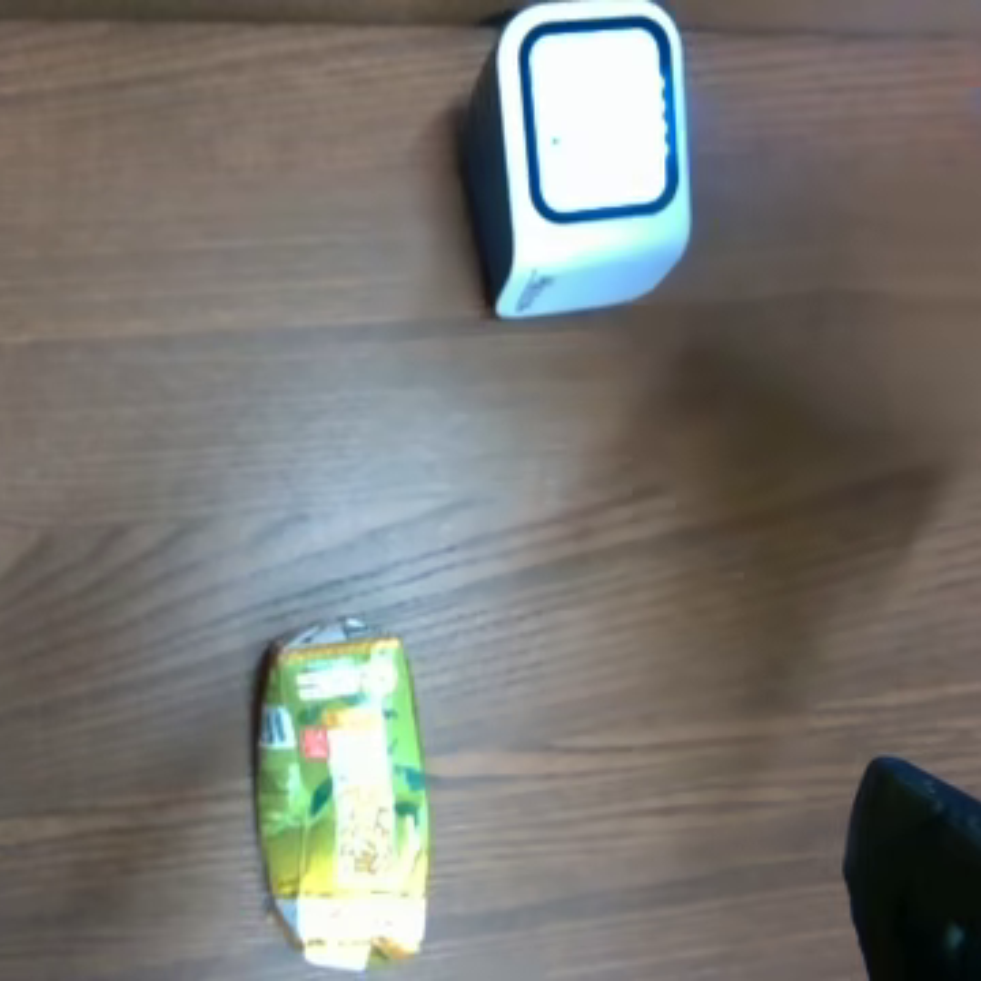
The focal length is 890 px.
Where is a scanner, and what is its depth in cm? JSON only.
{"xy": [592, 151], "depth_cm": 39.0}
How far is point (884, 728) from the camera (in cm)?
45.6
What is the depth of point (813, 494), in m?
0.468
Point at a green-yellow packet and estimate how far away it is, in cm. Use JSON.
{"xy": [347, 799], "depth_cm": 37.1}
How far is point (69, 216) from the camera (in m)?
0.423
